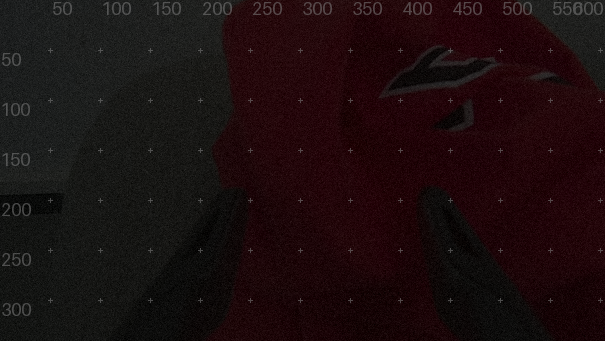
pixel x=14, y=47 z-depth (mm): 416
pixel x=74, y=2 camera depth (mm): 392
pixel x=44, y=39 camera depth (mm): 414
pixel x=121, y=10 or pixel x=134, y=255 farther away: pixel x=121, y=10
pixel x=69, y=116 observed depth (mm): 477
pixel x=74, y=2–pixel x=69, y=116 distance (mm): 131
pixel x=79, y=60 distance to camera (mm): 430
